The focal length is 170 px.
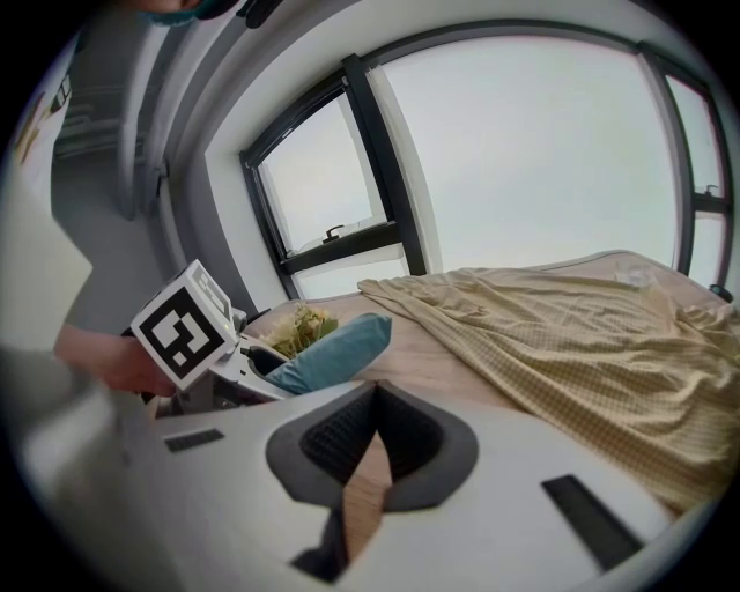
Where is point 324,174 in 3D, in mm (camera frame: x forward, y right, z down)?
(833, -275, -653)

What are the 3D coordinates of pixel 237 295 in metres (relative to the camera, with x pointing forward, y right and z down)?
(0.995, -0.916, 0.020)

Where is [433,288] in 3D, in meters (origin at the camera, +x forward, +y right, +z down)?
(0.383, 0.133, -0.009)

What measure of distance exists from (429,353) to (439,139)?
0.846 metres

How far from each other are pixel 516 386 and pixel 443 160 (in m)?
0.836

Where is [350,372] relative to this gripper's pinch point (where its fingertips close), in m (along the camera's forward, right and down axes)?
(0.093, -0.021, 0.045)

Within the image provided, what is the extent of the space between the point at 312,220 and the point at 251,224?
0.430 m

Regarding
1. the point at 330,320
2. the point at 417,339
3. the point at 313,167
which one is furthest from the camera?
the point at 313,167

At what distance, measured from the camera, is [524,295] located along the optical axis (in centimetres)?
26.0

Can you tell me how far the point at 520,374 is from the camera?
0.450 feet

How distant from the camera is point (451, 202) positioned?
684 mm

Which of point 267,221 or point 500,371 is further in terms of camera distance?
point 267,221

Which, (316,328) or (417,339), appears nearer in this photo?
(417,339)

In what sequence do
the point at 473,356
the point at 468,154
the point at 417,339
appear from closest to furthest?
the point at 473,356
the point at 417,339
the point at 468,154

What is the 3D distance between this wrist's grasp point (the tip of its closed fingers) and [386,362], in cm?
14.9

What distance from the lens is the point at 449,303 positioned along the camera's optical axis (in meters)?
0.303

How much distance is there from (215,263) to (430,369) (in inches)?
57.47

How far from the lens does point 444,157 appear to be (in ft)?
1.998

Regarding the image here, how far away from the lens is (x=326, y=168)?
81.3cm

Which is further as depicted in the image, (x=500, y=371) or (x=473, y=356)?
(x=473, y=356)

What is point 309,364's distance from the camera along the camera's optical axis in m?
0.187

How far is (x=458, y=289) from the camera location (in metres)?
0.347

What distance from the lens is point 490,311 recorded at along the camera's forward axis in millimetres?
248

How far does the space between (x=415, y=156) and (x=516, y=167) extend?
0.436m

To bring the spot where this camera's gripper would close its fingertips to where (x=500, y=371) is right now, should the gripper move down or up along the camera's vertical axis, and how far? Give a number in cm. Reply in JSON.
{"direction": "down", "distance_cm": 3.3}

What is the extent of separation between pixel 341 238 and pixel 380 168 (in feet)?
1.359

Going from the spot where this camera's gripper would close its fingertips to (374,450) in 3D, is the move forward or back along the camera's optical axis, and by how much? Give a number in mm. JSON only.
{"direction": "forward", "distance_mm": 28}
